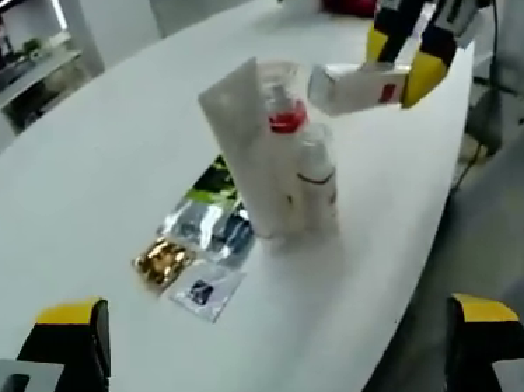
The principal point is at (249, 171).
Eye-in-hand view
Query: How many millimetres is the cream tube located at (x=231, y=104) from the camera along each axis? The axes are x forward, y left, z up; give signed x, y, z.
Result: (187, 24, 46)
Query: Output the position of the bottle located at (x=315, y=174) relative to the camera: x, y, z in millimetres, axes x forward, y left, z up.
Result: (242, -39, 1)
